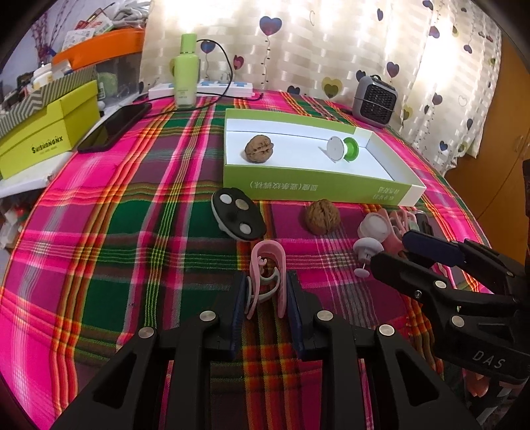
Cutting a strip off one side of this photo to lose the loose walnut but keep the power strip, which side should I cut, left or right?
(a) right (b) left
(a) right
A crop window is centered on the power strip. To re-center it on the phone, which way should it slide, right or left?
(a) right (b) left
(b) left
If the white mushroom-shaped peg is tapped gently on its left side as the camera sees it, so it shifts a bit, are the black oval disc and the white mushroom-shaped peg closer together or further apart afterwards?
(a) closer together (b) further apart
(b) further apart
In a NumPy image array indexed as img[row, col] with row 0 at the top, is the row index of the power strip smaller than that of the black oval disc?
(a) yes (b) no
(a) yes
Switching sharp focus from the power strip to the pink clip, should the focus distance move farther or nearer?
(a) farther (b) nearer
(b) nearer
In pixel coordinates with the origin at the top-left and y increasing downward, which has the smaller y value: the white mushroom-shaped peg or the green spool?
(a) the white mushroom-shaped peg (b) the green spool
(b) the green spool
